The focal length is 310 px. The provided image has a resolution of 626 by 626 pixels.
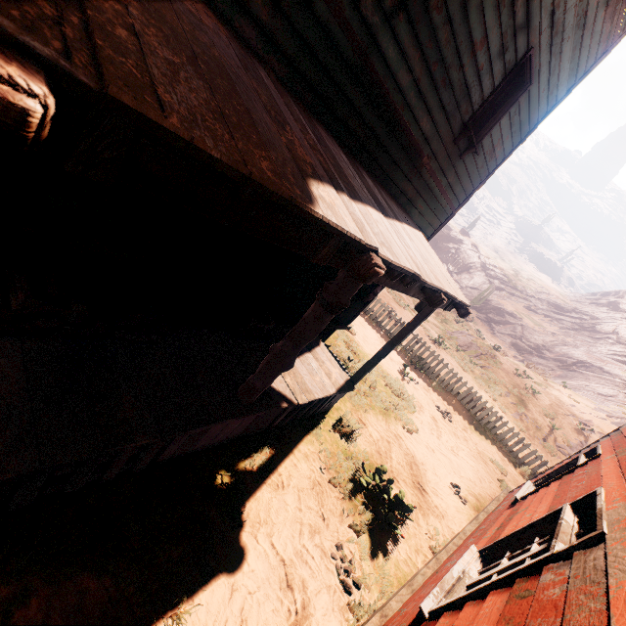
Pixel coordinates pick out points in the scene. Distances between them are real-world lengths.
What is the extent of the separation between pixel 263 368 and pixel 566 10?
22.9 ft

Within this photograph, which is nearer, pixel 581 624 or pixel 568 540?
pixel 581 624

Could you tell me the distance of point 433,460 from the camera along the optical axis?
8477mm

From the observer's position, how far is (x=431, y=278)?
3.54 metres

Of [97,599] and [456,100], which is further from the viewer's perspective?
[456,100]

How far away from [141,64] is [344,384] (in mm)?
5978

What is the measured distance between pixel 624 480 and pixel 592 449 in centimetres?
396

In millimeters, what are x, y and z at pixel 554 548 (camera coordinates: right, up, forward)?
(1658, -1618, 2152)

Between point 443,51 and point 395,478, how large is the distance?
745cm

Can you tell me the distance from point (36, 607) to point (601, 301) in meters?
77.5

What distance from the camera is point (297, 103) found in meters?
3.21

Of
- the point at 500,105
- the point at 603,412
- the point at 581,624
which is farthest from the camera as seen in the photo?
the point at 603,412

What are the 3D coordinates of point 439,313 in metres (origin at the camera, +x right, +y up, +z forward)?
(12.27, -0.05, 30.33)

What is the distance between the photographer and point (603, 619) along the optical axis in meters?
1.26

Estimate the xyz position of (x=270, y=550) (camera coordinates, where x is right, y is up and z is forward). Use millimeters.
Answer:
(-537, -2991, 3947)

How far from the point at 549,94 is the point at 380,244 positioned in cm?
674

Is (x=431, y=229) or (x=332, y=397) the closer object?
(x=332, y=397)

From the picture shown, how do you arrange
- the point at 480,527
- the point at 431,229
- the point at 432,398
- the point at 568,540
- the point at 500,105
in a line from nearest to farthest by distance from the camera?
the point at 568,540, the point at 480,527, the point at 500,105, the point at 431,229, the point at 432,398

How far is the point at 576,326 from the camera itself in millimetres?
47156

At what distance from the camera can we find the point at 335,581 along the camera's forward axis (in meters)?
4.16

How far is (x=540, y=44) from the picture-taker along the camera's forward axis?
16.4ft

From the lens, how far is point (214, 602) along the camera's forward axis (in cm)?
320

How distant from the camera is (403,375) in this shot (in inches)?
464
